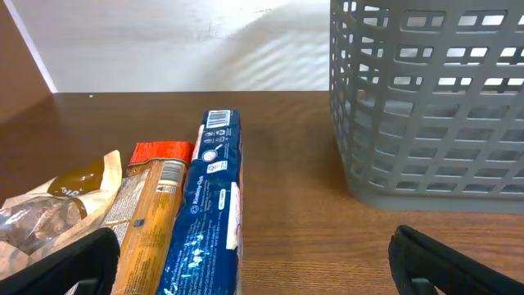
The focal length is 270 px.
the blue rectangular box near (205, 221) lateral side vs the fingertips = Left.
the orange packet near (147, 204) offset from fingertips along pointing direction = 160 mm.
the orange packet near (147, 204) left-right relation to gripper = Left.
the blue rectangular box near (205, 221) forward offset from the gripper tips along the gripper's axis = 97 mm.
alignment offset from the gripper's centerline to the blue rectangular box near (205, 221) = Left by 47 mm, then down by 77 mm.
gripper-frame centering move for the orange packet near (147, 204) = Left by 125 mm, then down by 109 mm.
